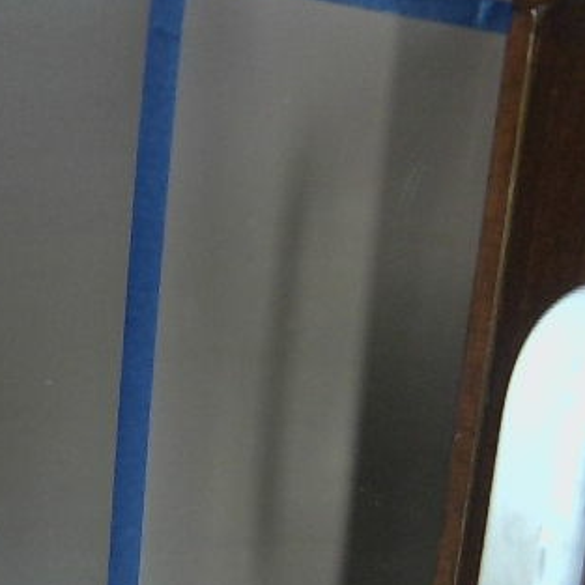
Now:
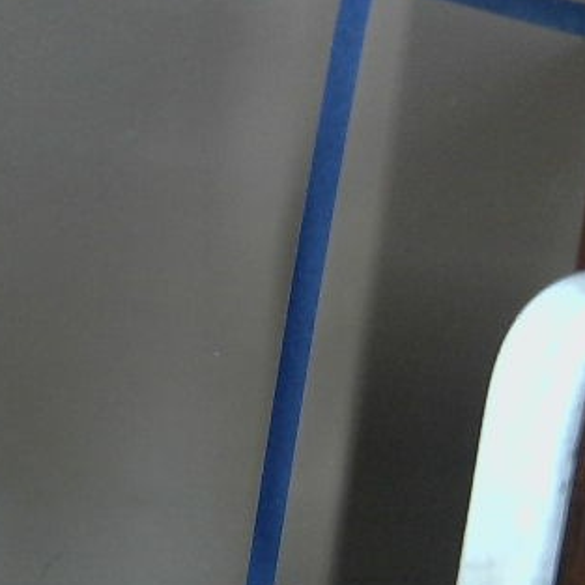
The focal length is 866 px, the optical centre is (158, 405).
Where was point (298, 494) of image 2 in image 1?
[153, 523]
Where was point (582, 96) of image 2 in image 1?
[430, 83]
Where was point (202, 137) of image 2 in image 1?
[11, 153]
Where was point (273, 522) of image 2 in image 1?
[129, 554]
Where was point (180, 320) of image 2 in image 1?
[5, 349]
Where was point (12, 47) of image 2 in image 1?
out of view
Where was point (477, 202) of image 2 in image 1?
[324, 203]
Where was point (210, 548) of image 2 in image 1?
out of view
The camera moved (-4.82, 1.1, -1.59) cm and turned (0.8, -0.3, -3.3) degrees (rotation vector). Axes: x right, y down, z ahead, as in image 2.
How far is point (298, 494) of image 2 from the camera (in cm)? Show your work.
In image 1: (153, 523)
Lens distortion: small
Without the rotation = (153, 523) rotated by (-0.8, 0.3, 3.3) degrees = (150, 535)
Disparity in x = 150 - 298 = -148 px
Pixels from centre = 150 - 158 = -8 px
Depth = (focal length * move right - pixels from centre * move ahead) / disparity = (866 * (-4.82) - (-8) * (-1.59)) / (-148) = (-4174.12 - 12.72) / (-148) = -4186.84 / (-148) = 28.3 cm
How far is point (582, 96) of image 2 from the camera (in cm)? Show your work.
In image 1: (430, 83)
Lens distortion: small
Without the rotation = (430, 83) rotated by (-0.8, 0.3, 3.3) degrees = (451, 112)
Disparity in x = 451 - 582 = -131 px
Pixels from centre = 451 - 158 = 293 px
Depth = (focal length * move right - pixels from centre * move ahead) / disparity = (866 * (-4.82) - 293 * (-1.59)) / (-131) = (-4174.12 - (-465.87)) / (-131) = -3708.25 / (-131) = 28.3 cm
